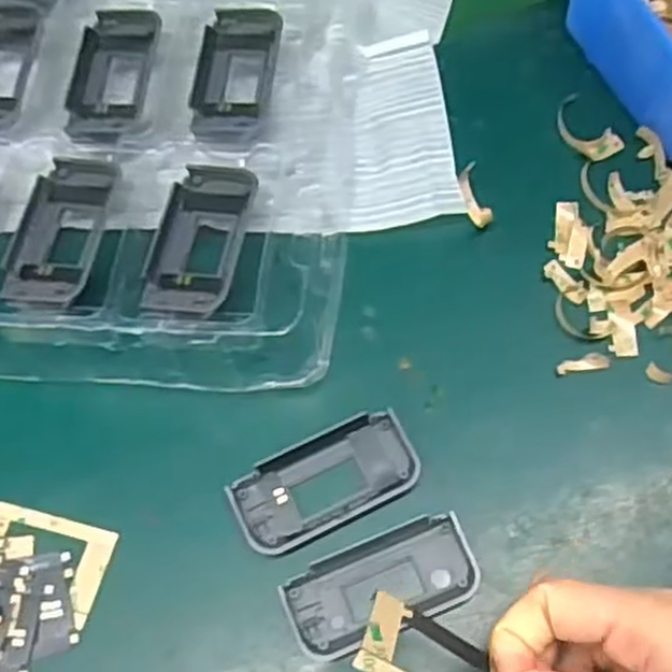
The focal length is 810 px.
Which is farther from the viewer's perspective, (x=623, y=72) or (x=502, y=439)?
(x=623, y=72)

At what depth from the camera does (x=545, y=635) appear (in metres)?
0.249

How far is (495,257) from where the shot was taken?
380mm

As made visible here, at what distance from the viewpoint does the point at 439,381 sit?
356 millimetres

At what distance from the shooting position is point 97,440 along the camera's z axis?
0.358m

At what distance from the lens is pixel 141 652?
320 mm

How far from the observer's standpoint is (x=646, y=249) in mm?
365

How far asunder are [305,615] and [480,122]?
0.812 ft

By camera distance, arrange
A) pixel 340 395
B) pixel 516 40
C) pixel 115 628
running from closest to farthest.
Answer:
pixel 115 628, pixel 340 395, pixel 516 40

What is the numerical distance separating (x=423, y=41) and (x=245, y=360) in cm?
20.0

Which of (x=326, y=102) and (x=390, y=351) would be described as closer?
(x=390, y=351)

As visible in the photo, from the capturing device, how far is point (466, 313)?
36.9 cm

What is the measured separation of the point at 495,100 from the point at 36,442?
0.870 ft

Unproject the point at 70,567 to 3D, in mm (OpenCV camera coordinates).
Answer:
(-106, 94, 335)

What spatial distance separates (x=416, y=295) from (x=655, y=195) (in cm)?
12.6

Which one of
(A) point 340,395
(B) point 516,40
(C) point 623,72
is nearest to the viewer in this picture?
(A) point 340,395

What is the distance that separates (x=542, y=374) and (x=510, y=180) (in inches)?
3.94

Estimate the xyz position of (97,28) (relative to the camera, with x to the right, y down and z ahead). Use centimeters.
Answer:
(-11.4, -14.8, 44.2)

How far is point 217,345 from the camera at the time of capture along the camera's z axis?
1.119 feet

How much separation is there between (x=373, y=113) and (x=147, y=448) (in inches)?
7.59

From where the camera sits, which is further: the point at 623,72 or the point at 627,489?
the point at 623,72

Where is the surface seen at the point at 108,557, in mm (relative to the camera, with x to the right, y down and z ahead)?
(-92, 91, 336)

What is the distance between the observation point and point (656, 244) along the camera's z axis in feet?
1.218
